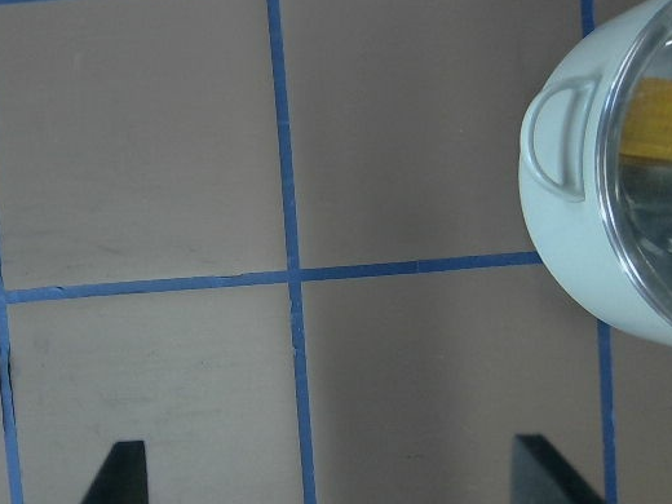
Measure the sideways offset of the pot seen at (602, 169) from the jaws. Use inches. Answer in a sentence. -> Compared with the fingertips, the pot seen at (602, 169) sits off to the side by 6.6 in right.
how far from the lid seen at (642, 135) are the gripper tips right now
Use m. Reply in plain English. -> Straight-line range from the fingertips to the lid seen at (642, 135): 0.324 m.
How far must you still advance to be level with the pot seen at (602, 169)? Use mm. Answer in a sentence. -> Ignoring sideways offset, the pot seen at (602, 169) is ahead of the fingertips along the gripper's pointing direction by 180 mm.
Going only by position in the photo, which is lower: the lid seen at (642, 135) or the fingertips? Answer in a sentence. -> In the photo, the fingertips appear lower than the lid seen at (642, 135).
